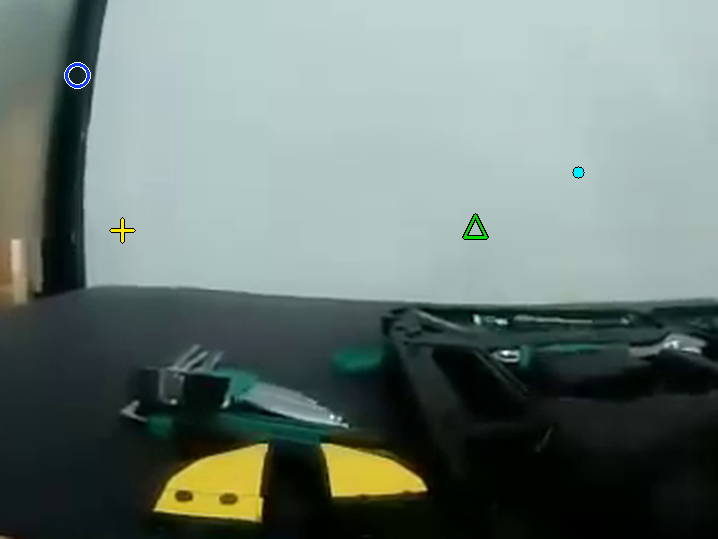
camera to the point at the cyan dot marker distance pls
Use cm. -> ~62.8 centimeters.
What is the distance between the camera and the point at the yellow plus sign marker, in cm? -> ~61.5 centimeters.
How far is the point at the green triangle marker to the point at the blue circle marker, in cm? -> ~69.8 centimeters.
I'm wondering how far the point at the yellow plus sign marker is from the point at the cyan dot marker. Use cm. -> ~74.8 centimeters.
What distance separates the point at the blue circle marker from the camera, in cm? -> ~55.6 centimeters.
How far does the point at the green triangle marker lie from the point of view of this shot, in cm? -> ~63.3 centimeters.
